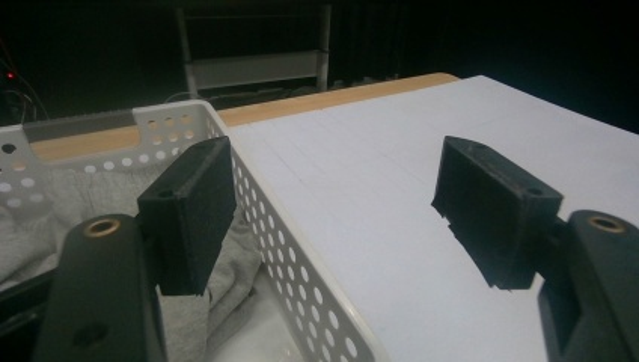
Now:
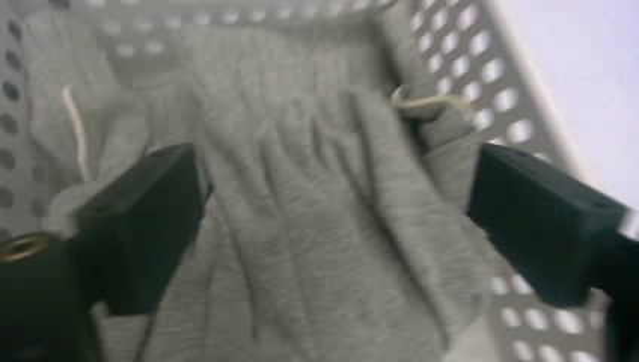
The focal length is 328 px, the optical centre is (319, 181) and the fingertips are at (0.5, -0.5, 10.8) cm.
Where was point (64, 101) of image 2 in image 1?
out of view
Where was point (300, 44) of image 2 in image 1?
[138, 177]
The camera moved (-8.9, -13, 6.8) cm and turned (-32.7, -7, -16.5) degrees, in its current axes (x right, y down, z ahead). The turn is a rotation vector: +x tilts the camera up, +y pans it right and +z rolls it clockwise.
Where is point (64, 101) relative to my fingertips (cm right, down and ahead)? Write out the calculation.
Same point in image 1: out of view, so can't triangulate
Depth by eye ≈ 12.5 cm
Right of the camera ≈ -9.9 cm
Down from the camera ≈ -3.1 cm
From the fingertips = (right, down, depth) - fingertips = (-9.9, -3.1, 12.5) - (0.5, -0.5, 10.8) = (-10.4, -2.6, 1.7) cm
Between the fingers? no
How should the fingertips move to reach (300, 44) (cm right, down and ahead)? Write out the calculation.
Same point in image 1: (138, 177)
Lens distortion: small
With the camera's turn undone = (138, 177) rotated by (32.7, 7, 16.5) degrees = (191, -86)
Disparity in y = -86 - 44 = -130 px
Pixels from centre = -86 - 181 = -267 px
Depth = (focal length * move down - pixels from centre * move ahead) / disparity = (328 * (-13) - (-267) * 6.8) / (-130) = (-4264 - (-1815.6)) / (-130) = -2448.4 / (-130) = 18.8 cm
Right of the camera = (x - centre x) * depth / focal length = (300 - 319) * 18.8 / 328 = -1.1 cm
Down from the camera = (y - centre y) * depth / focal length = (44 - 181) * 18.8 / 328 = -7.9 cm
From the fingertips = (right, down, depth) - fingertips = (-1.1, -7.9, 18.8) - (0.5, -0.5, 10.8) = (-1.6, -7.4, 8.0) cm
Between the fingers? no
